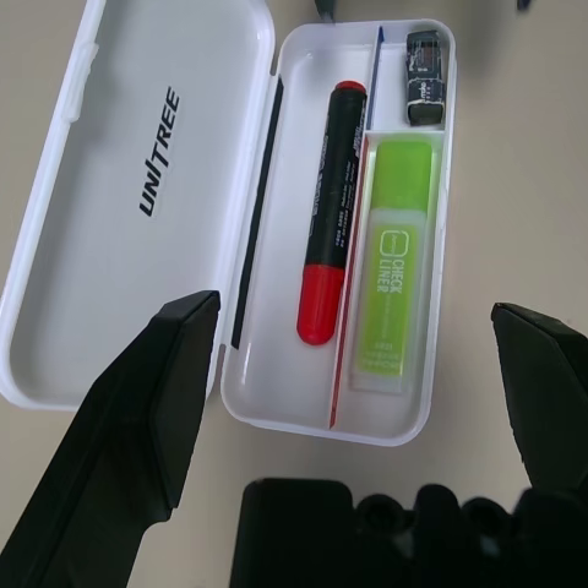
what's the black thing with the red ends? it's a marker pen.
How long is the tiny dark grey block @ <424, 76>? 4.6 cm.
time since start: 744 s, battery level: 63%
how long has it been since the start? 744 s
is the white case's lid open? yes, it's open
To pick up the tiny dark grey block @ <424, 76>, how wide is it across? 1.6 cm.
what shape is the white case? a long rectangle with rounded corners
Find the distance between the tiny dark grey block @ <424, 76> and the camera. 22.2 cm.
